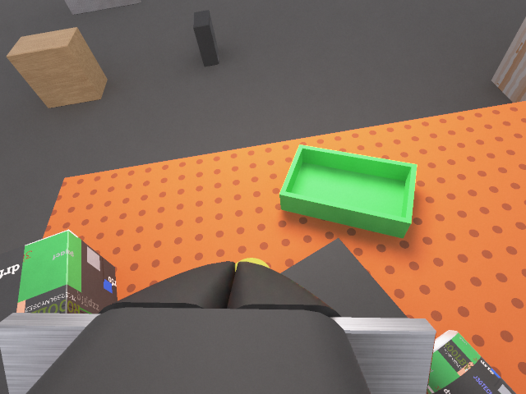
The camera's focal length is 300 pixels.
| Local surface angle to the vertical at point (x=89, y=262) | 0° |
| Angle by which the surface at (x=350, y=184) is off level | 0° |
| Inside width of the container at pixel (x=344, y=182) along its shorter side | 7.7 cm |
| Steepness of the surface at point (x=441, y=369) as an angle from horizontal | 33° |
